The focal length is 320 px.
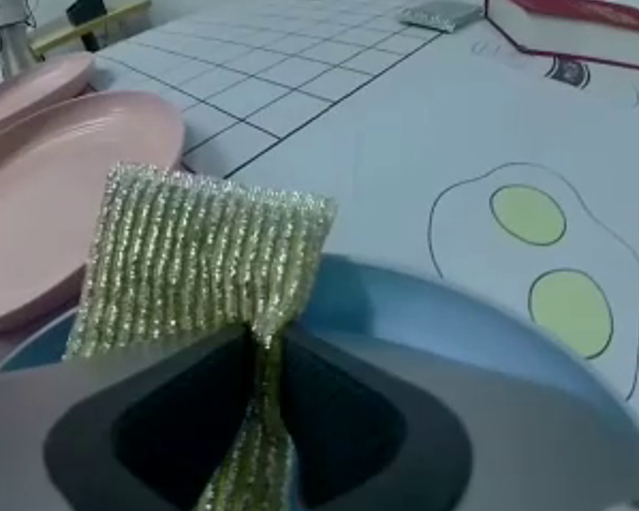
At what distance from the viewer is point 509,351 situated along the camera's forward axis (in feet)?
0.369

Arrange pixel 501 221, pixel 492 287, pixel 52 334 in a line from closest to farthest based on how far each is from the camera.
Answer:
pixel 52 334, pixel 492 287, pixel 501 221

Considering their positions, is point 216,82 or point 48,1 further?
point 48,1

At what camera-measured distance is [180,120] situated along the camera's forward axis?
0.635 feet

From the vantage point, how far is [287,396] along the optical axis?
0.113 metres

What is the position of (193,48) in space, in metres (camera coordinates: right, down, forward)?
(-0.186, -0.307, 0.388)

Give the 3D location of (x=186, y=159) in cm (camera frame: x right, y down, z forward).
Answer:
(-10.1, -7.1, 22.3)

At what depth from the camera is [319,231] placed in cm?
12.1

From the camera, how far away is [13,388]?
0.162 feet

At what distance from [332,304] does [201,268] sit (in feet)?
0.173

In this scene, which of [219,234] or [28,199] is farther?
[28,199]

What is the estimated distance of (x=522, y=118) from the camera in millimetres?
234

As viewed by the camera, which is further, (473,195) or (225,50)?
(225,50)

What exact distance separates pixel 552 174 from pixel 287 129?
196mm

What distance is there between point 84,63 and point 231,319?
49.3 centimetres

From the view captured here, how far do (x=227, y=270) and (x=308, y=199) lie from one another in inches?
1.58

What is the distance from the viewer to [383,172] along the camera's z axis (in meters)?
0.205

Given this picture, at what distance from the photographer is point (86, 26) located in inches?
35.21

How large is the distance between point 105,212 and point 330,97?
0.225 meters

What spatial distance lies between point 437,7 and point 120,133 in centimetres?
46.6

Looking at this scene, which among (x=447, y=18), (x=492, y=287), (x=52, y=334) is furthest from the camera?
(x=447, y=18)

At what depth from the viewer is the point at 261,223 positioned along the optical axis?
117mm

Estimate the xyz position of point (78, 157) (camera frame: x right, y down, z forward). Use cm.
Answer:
(-20.9, -7.6, 22.2)
